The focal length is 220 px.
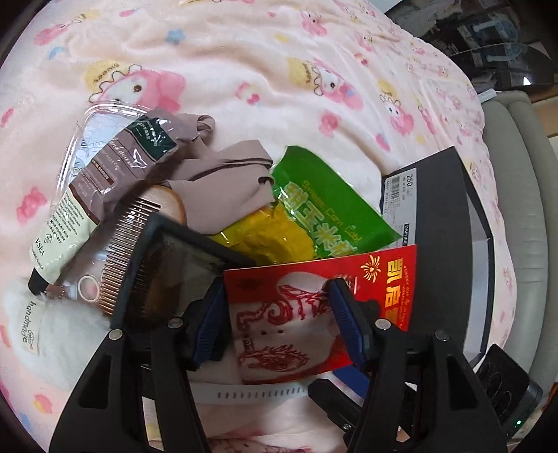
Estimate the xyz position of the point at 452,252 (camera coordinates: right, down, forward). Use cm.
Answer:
(15.2, 2.1, 13.9)

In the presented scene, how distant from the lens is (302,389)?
0.130m

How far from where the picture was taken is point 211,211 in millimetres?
125

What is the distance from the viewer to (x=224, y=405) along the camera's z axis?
0.338ft

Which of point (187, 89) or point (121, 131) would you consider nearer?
point (121, 131)

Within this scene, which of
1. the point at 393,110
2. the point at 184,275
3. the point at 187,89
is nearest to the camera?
the point at 184,275

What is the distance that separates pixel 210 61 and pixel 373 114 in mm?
207

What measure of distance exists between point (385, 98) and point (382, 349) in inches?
13.72

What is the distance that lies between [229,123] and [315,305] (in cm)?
14.5

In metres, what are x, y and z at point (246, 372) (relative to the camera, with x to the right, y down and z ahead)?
(-0.020, 0.091, 0.112)

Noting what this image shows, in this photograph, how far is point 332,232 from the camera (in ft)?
0.500

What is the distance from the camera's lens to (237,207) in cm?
13.0

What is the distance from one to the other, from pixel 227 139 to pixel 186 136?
1.72 inches

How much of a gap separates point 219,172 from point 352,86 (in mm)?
218

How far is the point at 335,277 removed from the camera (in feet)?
0.395

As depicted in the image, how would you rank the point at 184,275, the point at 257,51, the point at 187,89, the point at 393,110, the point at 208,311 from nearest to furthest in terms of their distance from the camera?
1. the point at 208,311
2. the point at 184,275
3. the point at 187,89
4. the point at 257,51
5. the point at 393,110

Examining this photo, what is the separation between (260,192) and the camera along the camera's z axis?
0.450ft

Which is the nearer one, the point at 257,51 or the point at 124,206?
the point at 124,206

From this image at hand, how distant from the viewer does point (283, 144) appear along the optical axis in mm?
169

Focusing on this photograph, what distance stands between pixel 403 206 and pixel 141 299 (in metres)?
0.248

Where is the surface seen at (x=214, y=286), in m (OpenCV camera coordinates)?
(-0.032, 0.029, 0.103)

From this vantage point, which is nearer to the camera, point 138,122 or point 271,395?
point 138,122

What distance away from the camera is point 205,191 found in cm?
12.4
